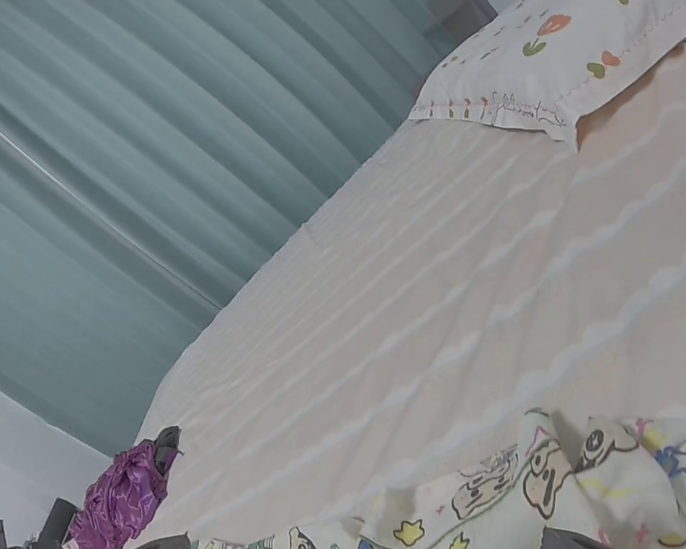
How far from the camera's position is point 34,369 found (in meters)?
1.90

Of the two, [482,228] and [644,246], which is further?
[482,228]

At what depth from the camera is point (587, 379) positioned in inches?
7.56

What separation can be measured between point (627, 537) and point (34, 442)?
9.990 feet

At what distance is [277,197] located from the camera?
161.7 cm

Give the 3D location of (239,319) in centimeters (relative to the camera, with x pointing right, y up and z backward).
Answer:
(-31.1, -12.9, -109.9)

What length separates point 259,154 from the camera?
5.050 ft

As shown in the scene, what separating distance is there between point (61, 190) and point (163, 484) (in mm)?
1522

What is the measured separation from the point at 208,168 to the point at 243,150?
0.17 meters

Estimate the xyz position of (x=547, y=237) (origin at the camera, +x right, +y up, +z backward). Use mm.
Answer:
(180, 38, -310)

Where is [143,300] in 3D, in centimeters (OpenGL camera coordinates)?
(-100.1, -10.1, -176.0)

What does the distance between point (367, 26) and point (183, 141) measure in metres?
0.86

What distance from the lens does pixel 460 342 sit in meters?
0.30

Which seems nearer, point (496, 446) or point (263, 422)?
point (496, 446)

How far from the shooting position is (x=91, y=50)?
1.30 meters

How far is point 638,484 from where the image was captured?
0.352ft

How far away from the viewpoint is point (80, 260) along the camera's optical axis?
5.412 ft

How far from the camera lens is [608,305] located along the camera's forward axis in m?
0.22

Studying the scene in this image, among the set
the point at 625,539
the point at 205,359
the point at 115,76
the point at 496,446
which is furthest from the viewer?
the point at 115,76

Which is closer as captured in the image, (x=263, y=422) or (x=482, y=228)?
(x=482, y=228)

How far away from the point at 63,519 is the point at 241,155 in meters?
2.43

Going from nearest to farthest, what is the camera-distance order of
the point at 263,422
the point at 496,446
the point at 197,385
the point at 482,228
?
1. the point at 496,446
2. the point at 482,228
3. the point at 263,422
4. the point at 197,385

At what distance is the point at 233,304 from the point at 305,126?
0.76m
